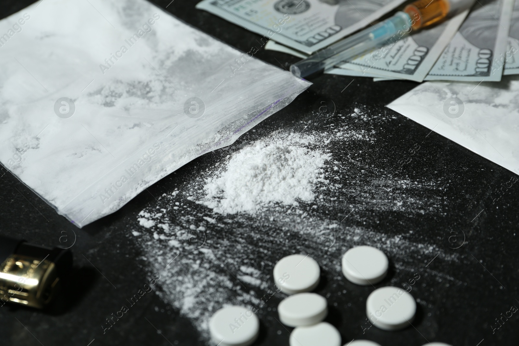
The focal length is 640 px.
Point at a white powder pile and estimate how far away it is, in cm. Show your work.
Position in the image: (267, 174)
Opposite edges: (201, 200), (330, 154)
Span in pixels = sqrt((330 - 201)**2 + (200 - 154)**2) = 137 px
Physical span ~ 4.7 cm
Distance = focal length * physical span / span in pixels = 640 * 4.7 / 137 = 22.0 cm
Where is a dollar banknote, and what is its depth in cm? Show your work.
Position in the image: (409, 52)
Opposite edges: (341, 68), (466, 16)
Span in pixels = sqrt((466 - 341)**2 + (68 - 16)**2) = 135 px
Physical span ~ 5.8 cm
Distance = focal length * physical span / span in pixels = 640 * 5.8 / 135 = 27.5 cm
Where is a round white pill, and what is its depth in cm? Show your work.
Position in the image: (391, 308)
Opposite edges: (366, 305), (416, 311)
Span in pixels = sqrt((416 - 366)**2 + (311 - 305)**2) = 50 px
Physical span ~ 1.4 cm
Distance = focal length * physical span / span in pixels = 640 * 1.4 / 50 = 17.9 cm
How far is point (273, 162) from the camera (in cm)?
22.4
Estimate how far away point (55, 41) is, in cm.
28.9
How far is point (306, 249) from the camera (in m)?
0.203
